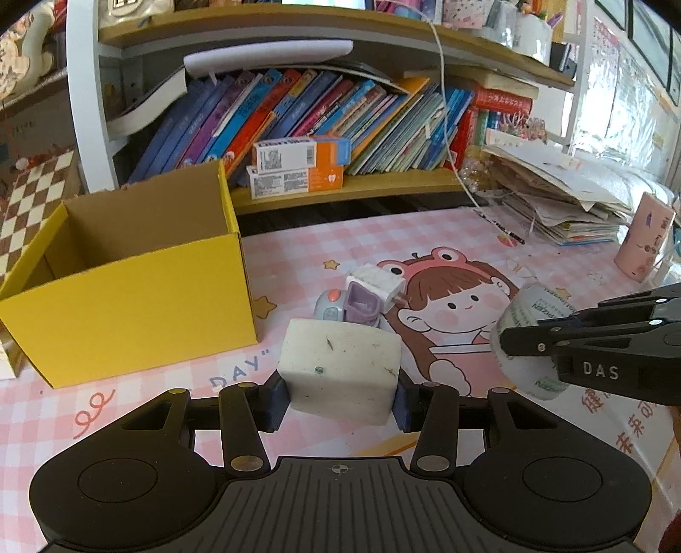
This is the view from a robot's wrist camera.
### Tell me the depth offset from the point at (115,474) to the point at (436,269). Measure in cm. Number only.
35.2

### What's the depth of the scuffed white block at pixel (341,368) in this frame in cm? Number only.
12.1

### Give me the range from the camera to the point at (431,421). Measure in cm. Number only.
7.8

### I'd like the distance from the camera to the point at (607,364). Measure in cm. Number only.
9.3

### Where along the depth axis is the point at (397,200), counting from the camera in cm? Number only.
70.7

